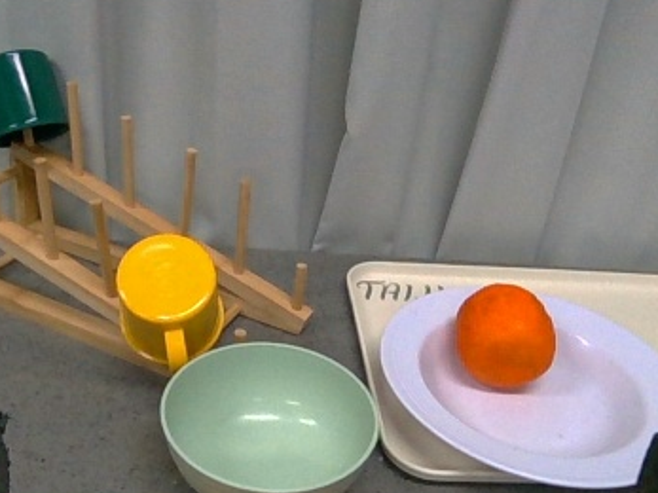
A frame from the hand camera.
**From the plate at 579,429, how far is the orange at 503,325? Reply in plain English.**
Straight-line distance, the plate at 579,429 to the orange at 503,325: 3.8 inches.

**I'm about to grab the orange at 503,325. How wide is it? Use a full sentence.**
Edge to edge, the orange at 503,325 spans 2.8 inches.

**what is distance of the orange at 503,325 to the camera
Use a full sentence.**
From the lens, the orange at 503,325 is about 21.9 inches away.

